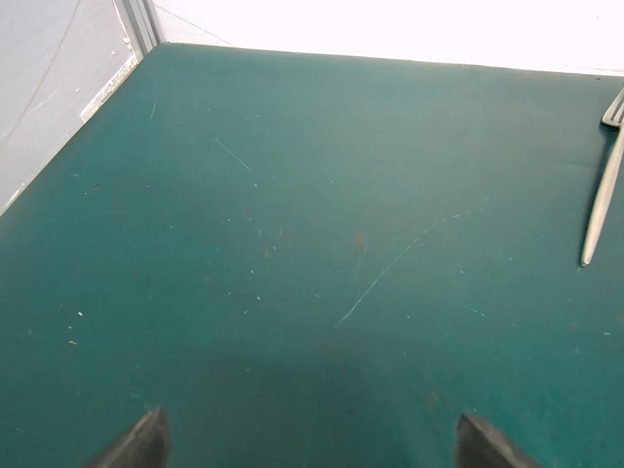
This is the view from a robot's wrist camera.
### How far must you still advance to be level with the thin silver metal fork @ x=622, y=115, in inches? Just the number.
9.7

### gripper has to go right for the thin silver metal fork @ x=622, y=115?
Yes

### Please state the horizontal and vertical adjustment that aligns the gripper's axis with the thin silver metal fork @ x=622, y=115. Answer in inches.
right 11.3; up 3.0

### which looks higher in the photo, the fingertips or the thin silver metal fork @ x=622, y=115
The thin silver metal fork @ x=622, y=115

